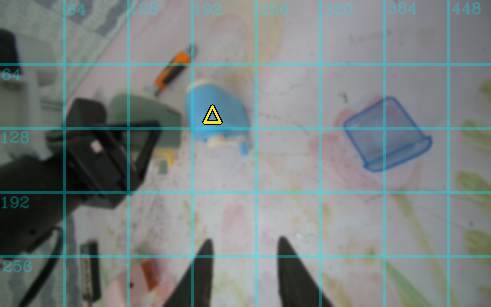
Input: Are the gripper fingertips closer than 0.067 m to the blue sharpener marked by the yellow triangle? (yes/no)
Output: no
